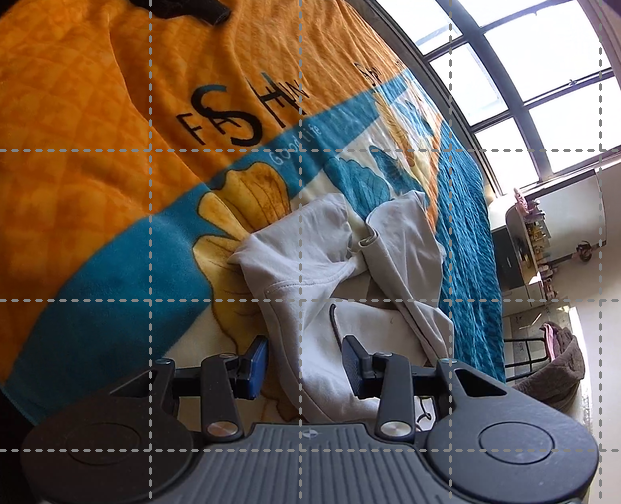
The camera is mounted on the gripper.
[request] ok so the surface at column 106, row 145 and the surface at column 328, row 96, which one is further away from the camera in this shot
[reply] The surface at column 328, row 96
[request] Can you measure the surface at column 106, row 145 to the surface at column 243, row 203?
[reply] 12.6 cm
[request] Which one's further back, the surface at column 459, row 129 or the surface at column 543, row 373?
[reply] The surface at column 459, row 129
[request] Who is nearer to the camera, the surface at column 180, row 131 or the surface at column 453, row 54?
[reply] The surface at column 180, row 131
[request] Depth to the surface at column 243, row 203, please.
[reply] 24.5 cm
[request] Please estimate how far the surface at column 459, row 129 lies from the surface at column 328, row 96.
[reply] 182.7 cm
